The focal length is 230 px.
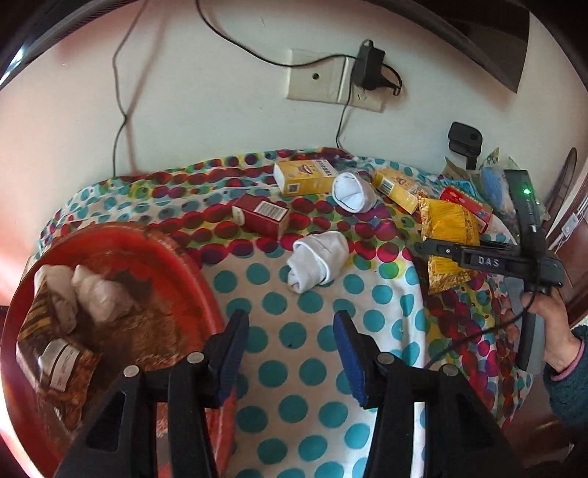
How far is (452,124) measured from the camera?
34.2 cm

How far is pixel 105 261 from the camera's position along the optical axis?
209 millimetres

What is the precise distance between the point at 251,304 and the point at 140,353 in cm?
12.0

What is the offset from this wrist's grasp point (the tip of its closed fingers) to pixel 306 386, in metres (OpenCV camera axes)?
(0.013, 0.075, 0.034)

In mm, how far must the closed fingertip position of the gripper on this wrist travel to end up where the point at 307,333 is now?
75

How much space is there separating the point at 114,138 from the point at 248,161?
248 millimetres

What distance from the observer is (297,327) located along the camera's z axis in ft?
0.648

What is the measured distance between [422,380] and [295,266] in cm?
16.0

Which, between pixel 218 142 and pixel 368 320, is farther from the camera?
pixel 218 142

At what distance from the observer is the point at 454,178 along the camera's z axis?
0.434 meters

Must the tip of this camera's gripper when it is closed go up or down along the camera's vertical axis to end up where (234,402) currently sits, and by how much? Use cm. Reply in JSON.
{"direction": "down", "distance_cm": 6.2}

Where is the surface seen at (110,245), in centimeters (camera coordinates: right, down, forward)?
(-22.0, -1.1, 21.2)

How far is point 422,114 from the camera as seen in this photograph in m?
0.333

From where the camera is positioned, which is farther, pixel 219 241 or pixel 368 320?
pixel 219 241

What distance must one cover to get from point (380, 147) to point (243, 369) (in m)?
0.441

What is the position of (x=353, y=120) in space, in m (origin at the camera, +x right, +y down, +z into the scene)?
(0.111, -0.237, 0.339)

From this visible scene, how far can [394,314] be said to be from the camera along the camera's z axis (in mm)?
214

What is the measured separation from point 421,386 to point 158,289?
0.230 metres

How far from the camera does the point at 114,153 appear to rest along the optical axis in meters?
0.273

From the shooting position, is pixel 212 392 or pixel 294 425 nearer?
pixel 212 392

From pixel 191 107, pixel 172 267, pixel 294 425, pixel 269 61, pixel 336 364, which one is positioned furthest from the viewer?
pixel 191 107

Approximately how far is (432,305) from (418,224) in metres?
0.146

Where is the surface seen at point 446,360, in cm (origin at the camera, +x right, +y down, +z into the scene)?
(16.5, 11.3, 17.7)

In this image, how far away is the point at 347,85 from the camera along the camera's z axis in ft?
0.907

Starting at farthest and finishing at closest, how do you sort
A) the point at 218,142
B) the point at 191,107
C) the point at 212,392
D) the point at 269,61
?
the point at 218,142 > the point at 191,107 > the point at 269,61 > the point at 212,392

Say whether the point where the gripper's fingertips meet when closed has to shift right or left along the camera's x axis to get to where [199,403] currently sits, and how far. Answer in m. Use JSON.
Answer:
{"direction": "left", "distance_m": 0.028}

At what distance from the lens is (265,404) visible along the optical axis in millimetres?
152
